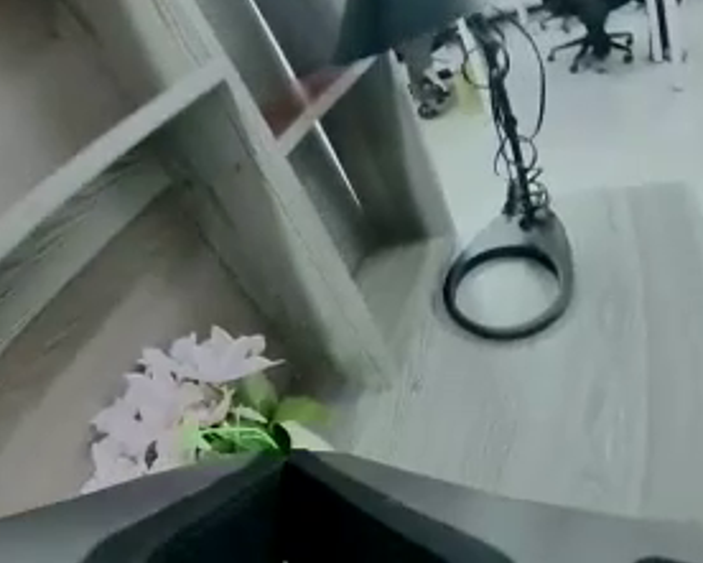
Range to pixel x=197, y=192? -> 294 millimeters
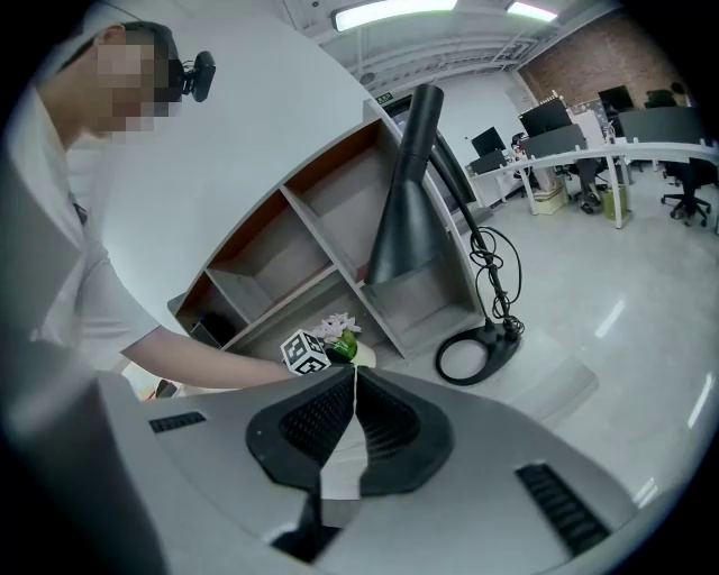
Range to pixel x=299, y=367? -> 314 millimeters
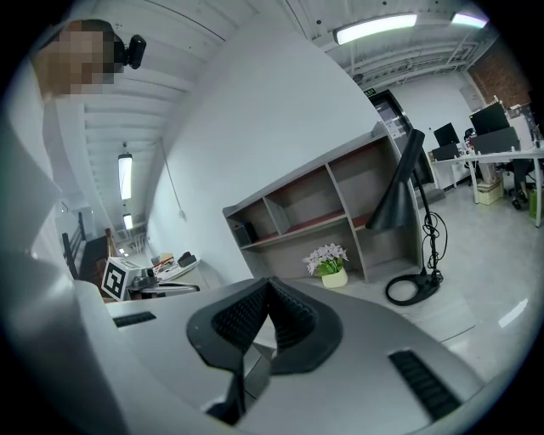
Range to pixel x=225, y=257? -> 1163 millimeters
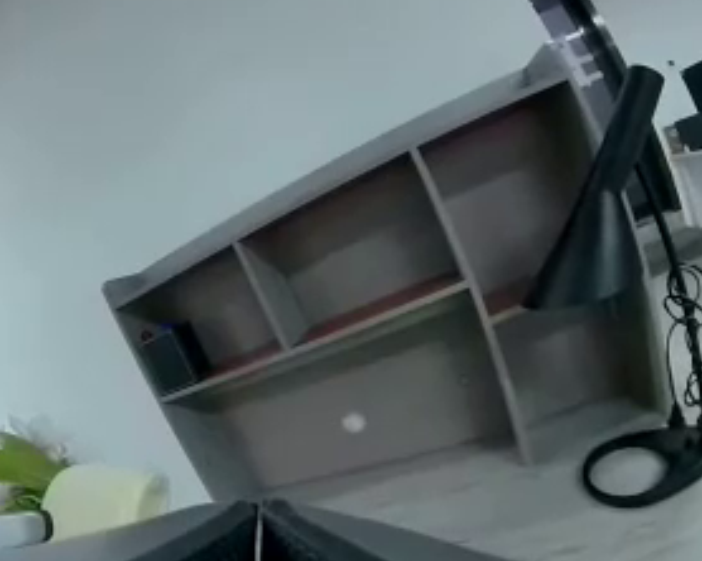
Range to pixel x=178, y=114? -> 747 millimeters
